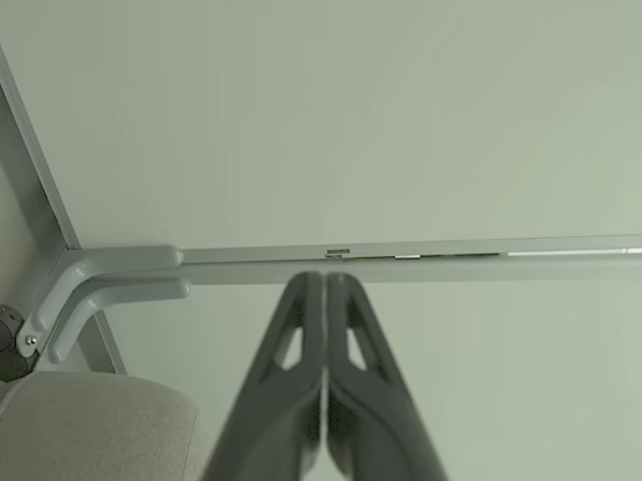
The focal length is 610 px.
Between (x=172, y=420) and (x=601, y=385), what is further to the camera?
(x=601, y=385)

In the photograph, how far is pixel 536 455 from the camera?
4.041ft

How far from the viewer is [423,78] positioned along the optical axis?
75.7 centimetres

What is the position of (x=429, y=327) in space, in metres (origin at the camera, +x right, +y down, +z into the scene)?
(0.183, 0.147, 1.028)

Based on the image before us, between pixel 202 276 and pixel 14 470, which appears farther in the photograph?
pixel 202 276

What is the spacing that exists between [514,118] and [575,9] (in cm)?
14.3

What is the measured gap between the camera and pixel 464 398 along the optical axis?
3.720 feet

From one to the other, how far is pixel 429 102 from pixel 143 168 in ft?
1.301

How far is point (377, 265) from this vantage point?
37.17 inches

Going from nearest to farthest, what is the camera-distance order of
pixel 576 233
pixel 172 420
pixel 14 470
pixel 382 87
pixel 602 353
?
pixel 14 470 < pixel 172 420 < pixel 382 87 < pixel 576 233 < pixel 602 353

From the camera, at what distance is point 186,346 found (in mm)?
1078

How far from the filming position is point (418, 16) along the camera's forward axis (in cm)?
71.1

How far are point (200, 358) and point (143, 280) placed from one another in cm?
20.5

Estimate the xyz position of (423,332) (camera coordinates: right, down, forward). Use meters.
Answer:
(0.173, 0.156, 1.032)

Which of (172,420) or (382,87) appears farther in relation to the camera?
(382,87)

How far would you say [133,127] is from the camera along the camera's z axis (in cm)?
81.5

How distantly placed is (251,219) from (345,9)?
12.94 inches

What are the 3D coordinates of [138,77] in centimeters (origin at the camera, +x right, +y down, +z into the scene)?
(-22.8, -20.4, 77.0)

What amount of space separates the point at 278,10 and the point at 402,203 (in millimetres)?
313

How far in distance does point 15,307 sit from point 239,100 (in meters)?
0.453

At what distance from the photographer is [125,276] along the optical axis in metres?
0.973

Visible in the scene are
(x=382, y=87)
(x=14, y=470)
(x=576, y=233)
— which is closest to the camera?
(x=14, y=470)

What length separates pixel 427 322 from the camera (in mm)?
1021
